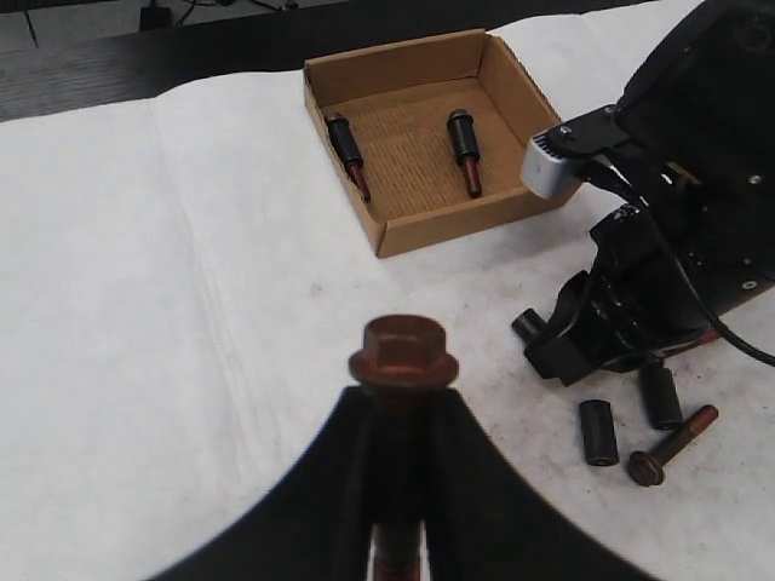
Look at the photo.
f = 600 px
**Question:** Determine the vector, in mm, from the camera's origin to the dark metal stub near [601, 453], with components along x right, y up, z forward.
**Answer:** (115, -103, 327)

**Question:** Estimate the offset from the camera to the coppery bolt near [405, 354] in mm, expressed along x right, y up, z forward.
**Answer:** (3, -16, 105)

